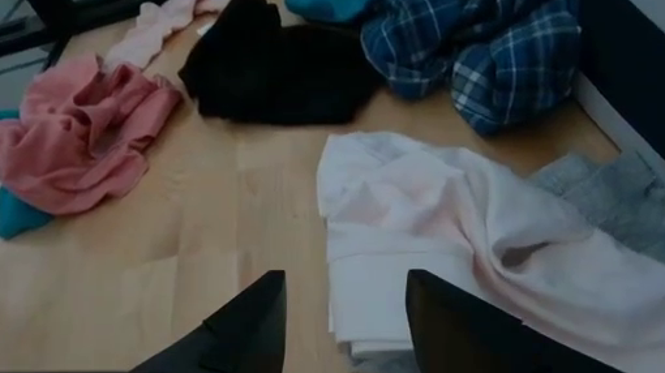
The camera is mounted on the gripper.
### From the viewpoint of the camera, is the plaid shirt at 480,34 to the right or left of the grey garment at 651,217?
Left

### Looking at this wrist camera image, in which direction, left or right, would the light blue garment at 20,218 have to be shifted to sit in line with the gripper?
Right

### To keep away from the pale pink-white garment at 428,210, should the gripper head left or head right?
Left

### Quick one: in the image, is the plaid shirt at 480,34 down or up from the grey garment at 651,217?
Up

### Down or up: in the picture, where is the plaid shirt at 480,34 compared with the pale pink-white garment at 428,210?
Up

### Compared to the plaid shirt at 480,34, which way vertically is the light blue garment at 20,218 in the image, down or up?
Down

